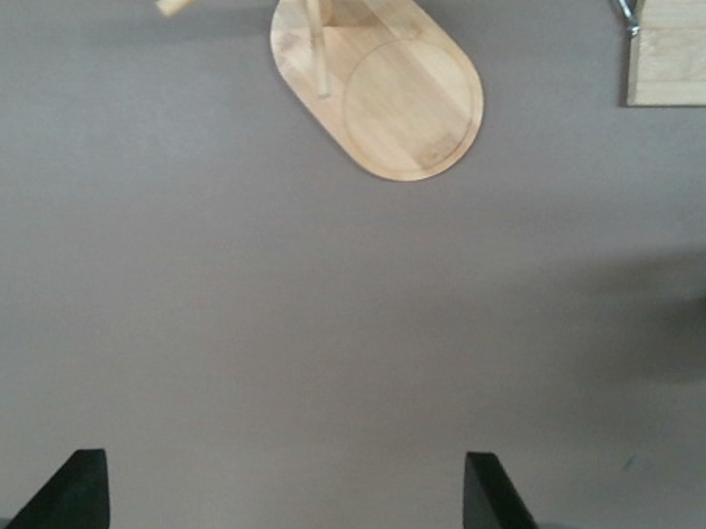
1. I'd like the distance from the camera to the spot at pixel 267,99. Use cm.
56.7 cm.
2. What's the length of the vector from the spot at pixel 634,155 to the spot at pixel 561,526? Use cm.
39.1 cm.
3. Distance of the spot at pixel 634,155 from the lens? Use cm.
58.3 cm.
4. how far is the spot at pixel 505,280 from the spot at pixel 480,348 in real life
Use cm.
7.4 cm.
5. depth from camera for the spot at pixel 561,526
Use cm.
65.2 cm.
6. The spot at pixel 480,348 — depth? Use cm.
61.5 cm.
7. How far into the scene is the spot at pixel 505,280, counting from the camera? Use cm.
60.2 cm.
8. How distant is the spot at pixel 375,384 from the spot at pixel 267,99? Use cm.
30.2 cm.
